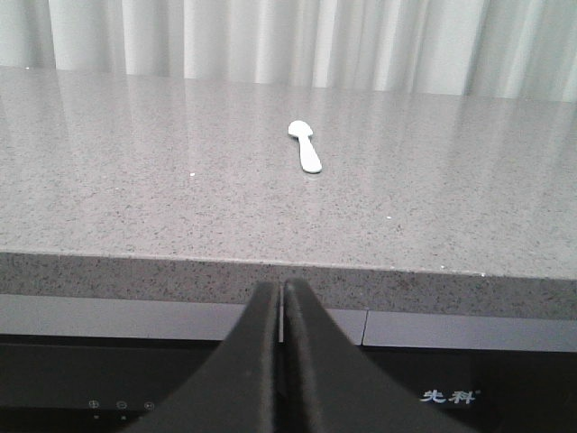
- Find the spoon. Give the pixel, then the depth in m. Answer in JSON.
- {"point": [306, 143], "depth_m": 0.554}
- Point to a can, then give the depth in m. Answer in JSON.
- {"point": null, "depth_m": null}
